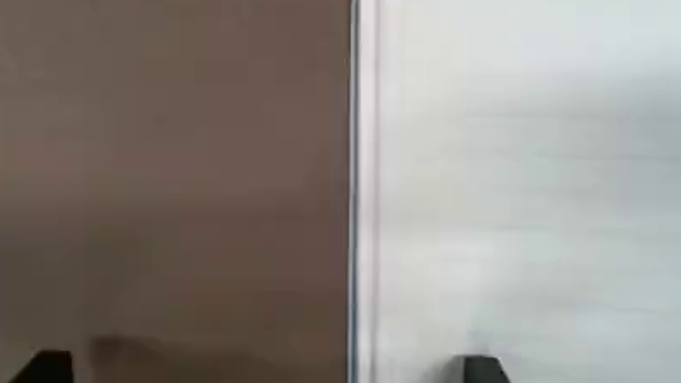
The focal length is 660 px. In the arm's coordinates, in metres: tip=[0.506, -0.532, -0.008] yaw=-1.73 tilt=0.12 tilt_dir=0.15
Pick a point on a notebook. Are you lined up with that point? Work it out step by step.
Notebook: at (600, 152)
Going straight down, the gripper lands at: (271, 363)
Offset right in the picture ~ 0.071 m
Offset up in the picture ~ 0.050 m
Picture right, in the arm's axes = (cos(yaw), sin(yaw)) = (cos(-1.73), sin(-1.73)) = (-0.159, -0.987)
Picture up, in the arm's axes = (-sin(yaw), cos(yaw)) = (0.987, -0.159)
Move = offset right * picture right + offset up * picture up = 0.071 * (-0.159, -0.987) + 0.050 * (0.987, -0.159) = (0.038, -0.078) m
Goal = tip + move = (0.506, -0.532) + (0.038, -0.078) = (0.544, -0.610) m
Distance to move = sqrt(0.038**2 + (-0.078)**2) = 0.087 m
Lined up (within 0.02 m)? 0.087 >= 0.02, so no
